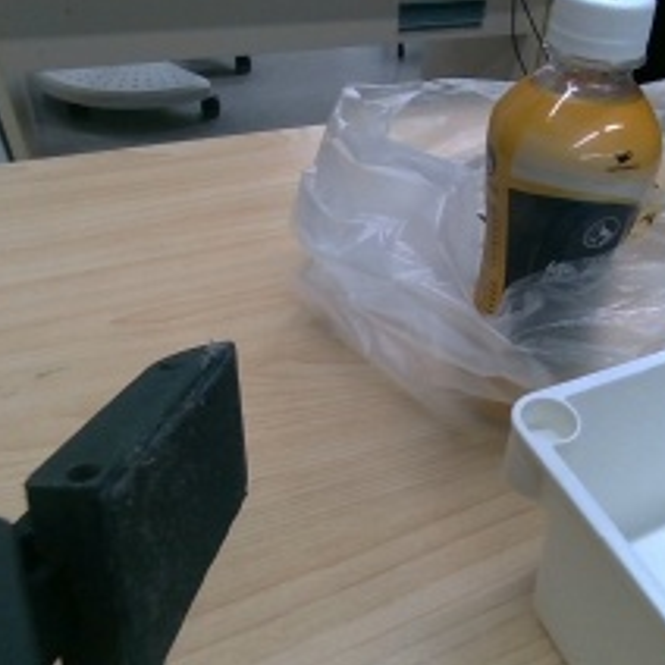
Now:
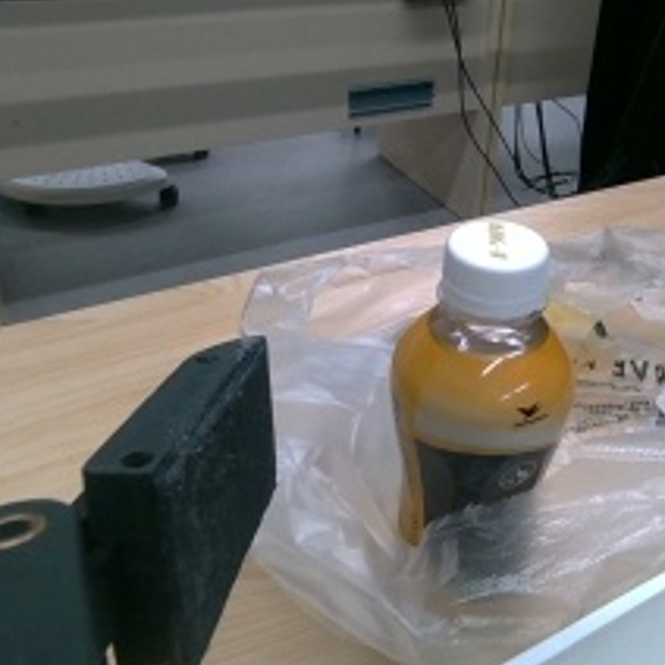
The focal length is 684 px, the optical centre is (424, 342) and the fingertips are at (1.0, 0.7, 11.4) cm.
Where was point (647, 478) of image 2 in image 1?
out of view
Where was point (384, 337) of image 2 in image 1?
[457, 164]
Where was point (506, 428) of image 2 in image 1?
[600, 171]
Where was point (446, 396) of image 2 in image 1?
[546, 137]
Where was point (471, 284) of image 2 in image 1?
[580, 22]
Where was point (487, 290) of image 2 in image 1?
[596, 26]
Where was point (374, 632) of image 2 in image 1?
[462, 350]
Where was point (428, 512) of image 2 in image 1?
[509, 277]
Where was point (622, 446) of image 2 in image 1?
out of view
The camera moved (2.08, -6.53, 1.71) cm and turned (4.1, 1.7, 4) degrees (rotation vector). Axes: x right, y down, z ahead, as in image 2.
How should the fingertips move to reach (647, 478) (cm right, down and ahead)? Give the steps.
In image 1: out of view, so can't triangulate
Depth ≈ 21.3 cm
Right of the camera = (x − centre x) × depth / focal length = (647 − 424) × 21.3 / 684 = 6.9 cm
Down from the camera = (y − centre y) × depth / focal length = (478 − 342) × 21.3 / 684 = 4.2 cm
Offset = (right, down, depth) − fingertips = (6.9, 4.2, 21.3) − (1.0, 0.7, 11.4) = (5.9, 3.5, 9.9) cm
Between the fingers? no
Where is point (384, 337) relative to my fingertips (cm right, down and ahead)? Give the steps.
In image 1: (457, 164)
Lens distortion: small
Corrected for the turn = (457, 164) rotated by (-4.1, -1.7, -4) degrees = (426, 214)
Shift in y = 214 − 337 = -123 px
Pixels from centre = 214 − 342 = -128 px
Depth = (focal length × move down − pixels from centre × move ahead) / shift = (684 × (-6.53) − (-128) × 1.71) / (-123) = (-4466.52 − (-218.88)) / (-123) = -4247.64 / (-123) = 34.5 cm
Right of the camera = (x − centre x) × depth / focal length = (384 − 424) × 34.5 / 684 = -2.0 cm
Down from the camera = (y − centre y) × depth / focal length = (337 − 342) × 34.5 / 684 = -0.3 cm
Offset = (right, down, depth) − fingertips = (-2.0, -0.3, 34.5) − (1.0, 0.7, 11.4) = (-3.0, -1.0, 23.1) cm
Between the fingers? no
